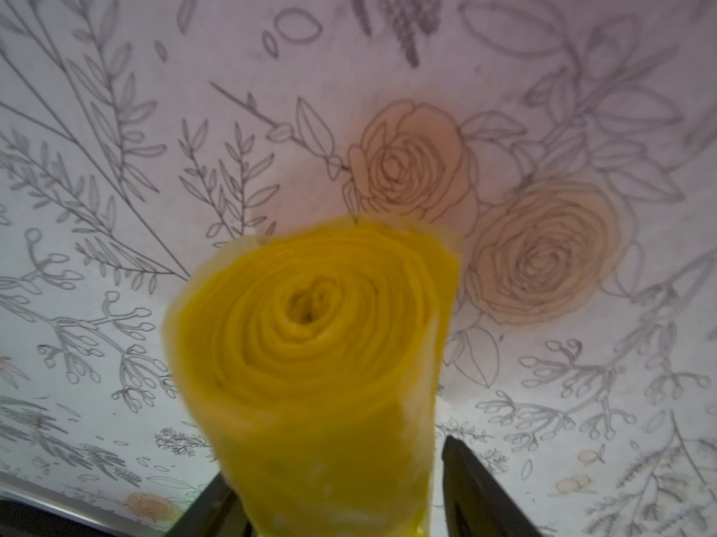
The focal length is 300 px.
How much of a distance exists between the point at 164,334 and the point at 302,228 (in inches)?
2.26

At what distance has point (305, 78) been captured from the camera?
0.06 m

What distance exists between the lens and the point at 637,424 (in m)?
0.10

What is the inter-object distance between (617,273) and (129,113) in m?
0.12

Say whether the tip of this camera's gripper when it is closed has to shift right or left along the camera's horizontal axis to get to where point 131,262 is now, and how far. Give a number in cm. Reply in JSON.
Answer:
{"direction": "left", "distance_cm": 6.4}

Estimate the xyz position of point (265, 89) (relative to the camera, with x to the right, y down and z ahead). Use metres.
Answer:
(-0.019, -0.035, 0.063)

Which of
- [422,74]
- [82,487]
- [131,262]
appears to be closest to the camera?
[422,74]

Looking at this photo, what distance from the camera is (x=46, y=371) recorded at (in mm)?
109

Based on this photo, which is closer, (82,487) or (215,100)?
(215,100)

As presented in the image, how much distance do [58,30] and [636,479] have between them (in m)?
0.22

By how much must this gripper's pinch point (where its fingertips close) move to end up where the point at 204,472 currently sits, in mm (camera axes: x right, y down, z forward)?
(-70, 33, 40)

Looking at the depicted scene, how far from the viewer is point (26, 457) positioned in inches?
5.48

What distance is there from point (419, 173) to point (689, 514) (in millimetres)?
185

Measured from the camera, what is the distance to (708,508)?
0.404ft

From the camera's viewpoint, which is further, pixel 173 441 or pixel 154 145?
pixel 173 441

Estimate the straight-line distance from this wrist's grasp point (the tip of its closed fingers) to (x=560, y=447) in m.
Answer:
0.08

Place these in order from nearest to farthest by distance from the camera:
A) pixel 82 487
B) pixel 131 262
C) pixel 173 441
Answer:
1. pixel 131 262
2. pixel 173 441
3. pixel 82 487

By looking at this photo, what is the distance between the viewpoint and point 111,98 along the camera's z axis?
6.6cm

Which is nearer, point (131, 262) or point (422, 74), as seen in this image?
point (422, 74)

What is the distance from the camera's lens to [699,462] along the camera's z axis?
110 millimetres

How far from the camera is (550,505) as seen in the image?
0.424ft

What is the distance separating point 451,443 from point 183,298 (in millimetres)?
89

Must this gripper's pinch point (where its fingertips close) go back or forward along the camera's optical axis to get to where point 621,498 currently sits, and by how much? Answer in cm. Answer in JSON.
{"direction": "forward", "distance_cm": 3.1}

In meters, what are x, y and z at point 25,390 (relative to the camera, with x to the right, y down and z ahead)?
(-0.130, 0.045, 0.115)

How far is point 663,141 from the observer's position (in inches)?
2.47

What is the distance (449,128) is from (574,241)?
41 mm

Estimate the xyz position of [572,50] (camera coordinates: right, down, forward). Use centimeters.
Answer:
(4.0, -3.8, 5.7)
